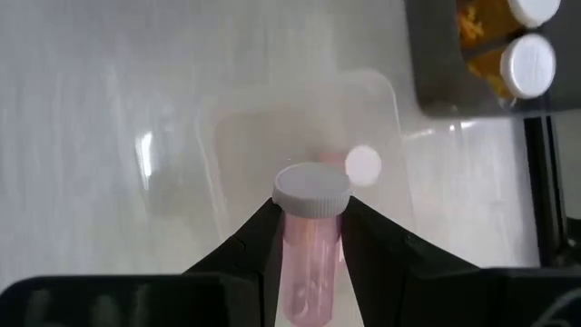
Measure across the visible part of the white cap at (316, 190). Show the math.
Actual size ≈ 2.4 cm
Opposite edges: (273, 190), (349, 190)
Size in pixels = 349 - 273 = 76 px
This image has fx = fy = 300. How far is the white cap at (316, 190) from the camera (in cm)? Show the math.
Depth = focal length × actual size / size in pixels = 300 × 2.4 / 76 = 9.5 cm
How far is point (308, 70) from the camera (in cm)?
24.7
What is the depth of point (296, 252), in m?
0.10
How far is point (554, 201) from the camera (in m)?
0.30
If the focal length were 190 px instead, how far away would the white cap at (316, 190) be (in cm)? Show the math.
Depth = focal length × actual size / size in pixels = 190 × 2.4 / 76 = 6.0 cm
